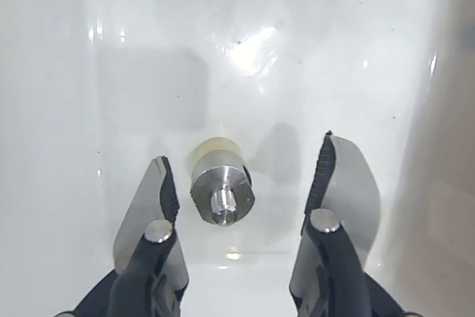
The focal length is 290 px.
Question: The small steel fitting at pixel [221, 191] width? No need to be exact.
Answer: Around 1 in

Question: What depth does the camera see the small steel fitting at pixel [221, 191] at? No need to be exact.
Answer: Around 4 in

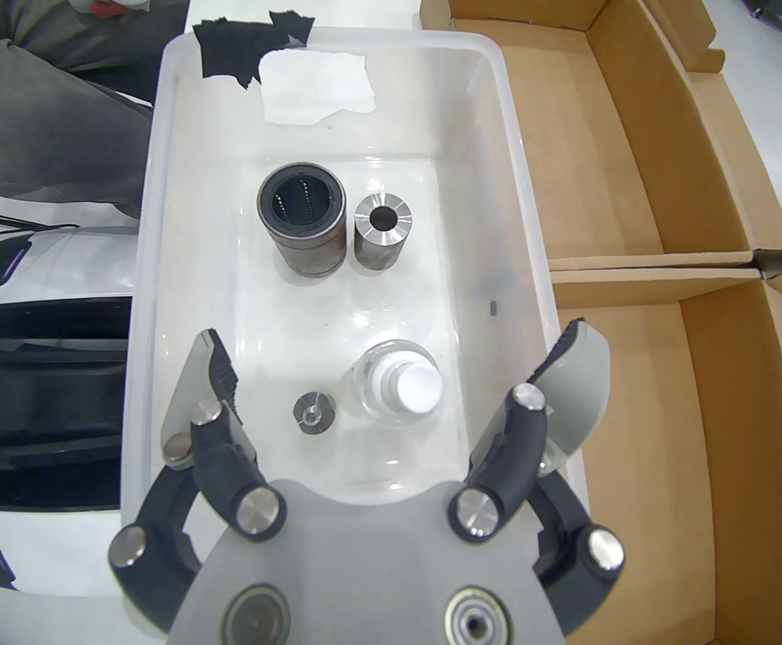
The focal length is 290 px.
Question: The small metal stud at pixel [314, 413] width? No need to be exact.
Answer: Around 1 in

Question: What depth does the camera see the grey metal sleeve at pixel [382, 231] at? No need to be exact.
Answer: Around 8 in

